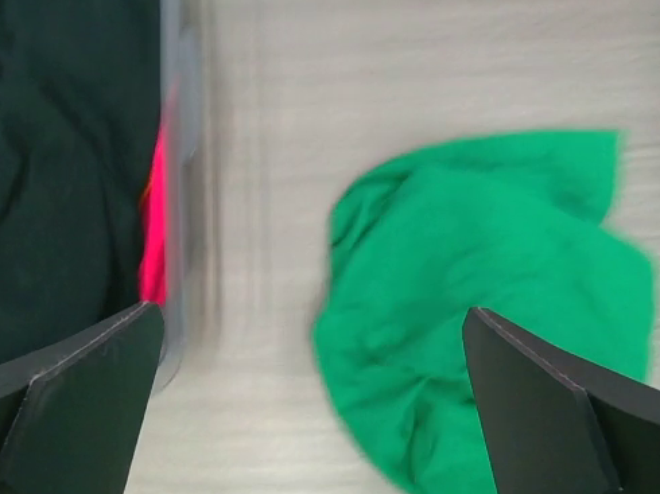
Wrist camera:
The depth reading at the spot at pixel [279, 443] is 41.4 centimetres.
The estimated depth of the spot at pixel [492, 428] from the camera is 12.7 centimetres.
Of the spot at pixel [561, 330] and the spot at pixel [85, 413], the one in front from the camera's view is the spot at pixel [85, 413].
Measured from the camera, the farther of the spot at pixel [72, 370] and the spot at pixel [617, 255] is the spot at pixel [617, 255].
